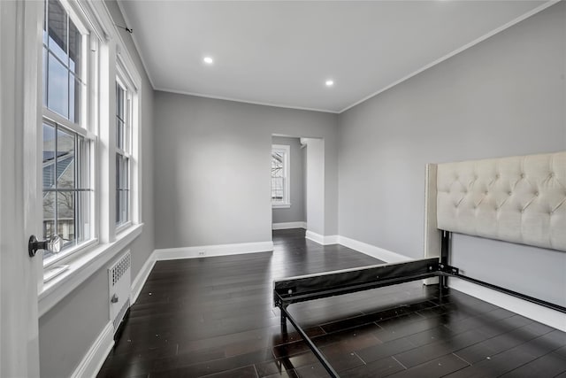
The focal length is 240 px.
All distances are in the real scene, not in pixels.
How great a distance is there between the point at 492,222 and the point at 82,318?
3221 mm

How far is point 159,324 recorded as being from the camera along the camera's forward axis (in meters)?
2.04

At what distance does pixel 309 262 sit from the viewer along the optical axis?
3.77 metres

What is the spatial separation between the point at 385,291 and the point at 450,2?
2770 mm

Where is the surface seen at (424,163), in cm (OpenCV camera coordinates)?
(183, -33, 314)

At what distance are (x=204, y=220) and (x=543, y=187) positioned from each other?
13.3 feet

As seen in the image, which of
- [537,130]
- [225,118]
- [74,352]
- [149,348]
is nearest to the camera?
[74,352]

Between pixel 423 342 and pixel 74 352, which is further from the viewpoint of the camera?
pixel 423 342

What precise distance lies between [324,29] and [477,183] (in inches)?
83.2

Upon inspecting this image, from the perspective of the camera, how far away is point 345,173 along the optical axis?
188 inches

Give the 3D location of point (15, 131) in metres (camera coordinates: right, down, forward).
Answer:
(-0.85, -0.18, 0.77)

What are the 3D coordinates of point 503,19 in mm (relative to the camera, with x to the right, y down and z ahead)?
(1993, -1534, 2199)

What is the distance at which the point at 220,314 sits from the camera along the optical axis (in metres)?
2.21

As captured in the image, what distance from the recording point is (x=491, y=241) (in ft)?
7.86

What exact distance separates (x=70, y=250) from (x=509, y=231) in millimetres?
3263

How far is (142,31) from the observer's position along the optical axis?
242 cm

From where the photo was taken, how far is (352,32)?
241 centimetres

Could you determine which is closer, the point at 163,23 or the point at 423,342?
the point at 423,342

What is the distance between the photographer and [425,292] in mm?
2658

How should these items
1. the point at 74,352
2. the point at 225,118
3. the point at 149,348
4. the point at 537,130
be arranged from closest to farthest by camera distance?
the point at 74,352 → the point at 149,348 → the point at 537,130 → the point at 225,118

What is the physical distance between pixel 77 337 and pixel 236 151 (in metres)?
3.31

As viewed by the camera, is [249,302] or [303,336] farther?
[249,302]

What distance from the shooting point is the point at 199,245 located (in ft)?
13.4
